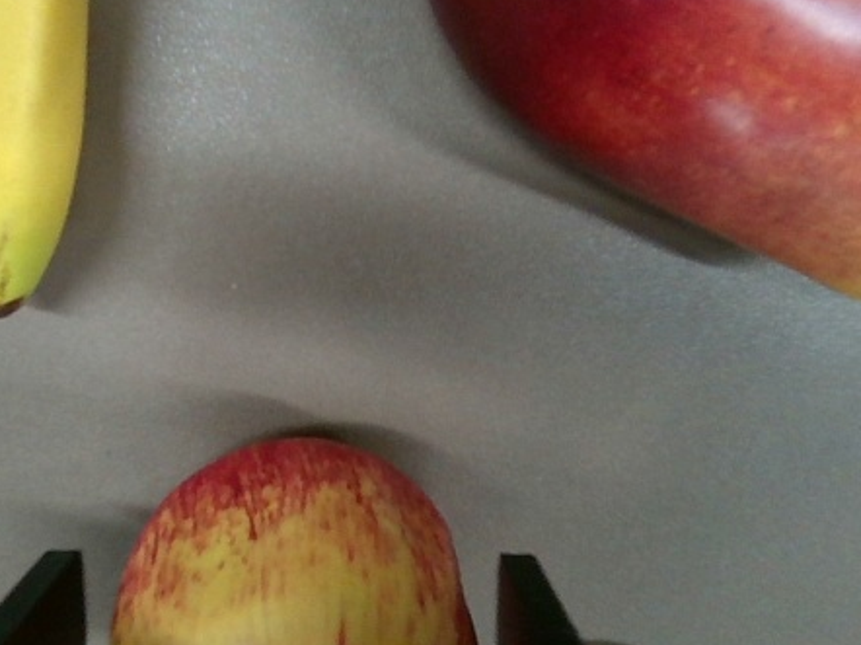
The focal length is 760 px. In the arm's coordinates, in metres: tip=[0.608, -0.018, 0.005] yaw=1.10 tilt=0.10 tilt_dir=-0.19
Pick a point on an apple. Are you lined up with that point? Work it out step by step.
Apple: pixel (295, 628)
Spot straight below the gripper: (290, 599)
Offset right in the image ~ 0.004 m
Offset up in the image ~ 0.026 m, after correcting for the viewing angle (in raw pixels, the point is below the landing spot)
Image right, in the arm's axes = (cos(yaw), sin(yaw)) = (cos(1.10), sin(1.10)) = (0.454, 0.891)
Image up, in the arm's axes = (-sin(yaw), cos(yaw)) = (-0.891, 0.454)
Move = offset right * image right + offset up * image up = 0.004 * (0.454, 0.891) + 0.026 * (-0.891, 0.454) = (-0.021, 0.015) m
Target = tip + move = (0.608, -0.018) + (-0.021, 0.015) = (0.587, -0.003) m
Length of the move = sqrt((-0.021)**2 + 0.015**2) = 0.026 m
Lined up (within 0.02 m)? 0.026 >= 0.02, so no
